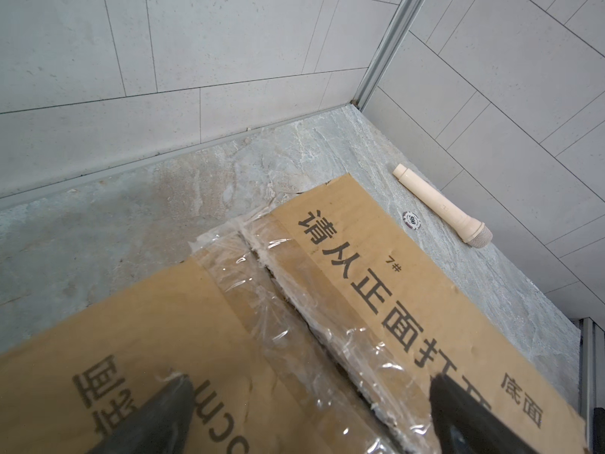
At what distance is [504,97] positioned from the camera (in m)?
0.517

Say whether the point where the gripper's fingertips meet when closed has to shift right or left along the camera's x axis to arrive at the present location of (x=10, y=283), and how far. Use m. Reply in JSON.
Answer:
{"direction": "left", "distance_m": 0.279}

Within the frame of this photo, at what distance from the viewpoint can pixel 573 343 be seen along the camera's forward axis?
0.481 metres

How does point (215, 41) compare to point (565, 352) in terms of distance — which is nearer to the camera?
point (215, 41)

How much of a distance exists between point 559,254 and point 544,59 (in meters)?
0.378

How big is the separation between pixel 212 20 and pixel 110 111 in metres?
0.161

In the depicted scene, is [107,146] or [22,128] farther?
[107,146]

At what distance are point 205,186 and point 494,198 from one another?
0.637m

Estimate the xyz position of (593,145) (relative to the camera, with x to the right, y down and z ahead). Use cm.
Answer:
(53.7, -13.9, 45.6)

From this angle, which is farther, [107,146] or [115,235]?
[107,146]

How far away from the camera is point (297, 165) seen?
473mm

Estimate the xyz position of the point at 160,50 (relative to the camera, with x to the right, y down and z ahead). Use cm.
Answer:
(-16.5, -19.2, 31.3)

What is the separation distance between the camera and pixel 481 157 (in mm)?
582

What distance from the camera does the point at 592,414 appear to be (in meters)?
0.394

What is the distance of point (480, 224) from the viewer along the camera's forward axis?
1.638ft

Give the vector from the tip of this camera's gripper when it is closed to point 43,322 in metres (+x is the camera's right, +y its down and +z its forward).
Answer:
(-0.241, 0.026, 0.147)

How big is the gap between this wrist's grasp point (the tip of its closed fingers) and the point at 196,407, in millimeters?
169

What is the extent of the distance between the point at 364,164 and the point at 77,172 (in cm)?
47.5

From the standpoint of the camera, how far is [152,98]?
0.345m

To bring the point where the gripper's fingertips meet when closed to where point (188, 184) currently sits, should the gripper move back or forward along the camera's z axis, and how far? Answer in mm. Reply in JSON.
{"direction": "forward", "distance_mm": 281}

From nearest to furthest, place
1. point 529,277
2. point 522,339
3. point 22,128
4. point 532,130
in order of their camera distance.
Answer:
1. point 22,128
2. point 522,339
3. point 532,130
4. point 529,277

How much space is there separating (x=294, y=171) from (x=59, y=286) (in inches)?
13.38

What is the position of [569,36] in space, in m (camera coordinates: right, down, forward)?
(0.455, -0.302, 0.434)

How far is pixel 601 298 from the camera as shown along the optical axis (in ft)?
1.712

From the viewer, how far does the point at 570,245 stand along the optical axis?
0.527 m

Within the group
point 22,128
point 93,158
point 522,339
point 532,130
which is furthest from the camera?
point 532,130

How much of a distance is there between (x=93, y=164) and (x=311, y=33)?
1.260ft
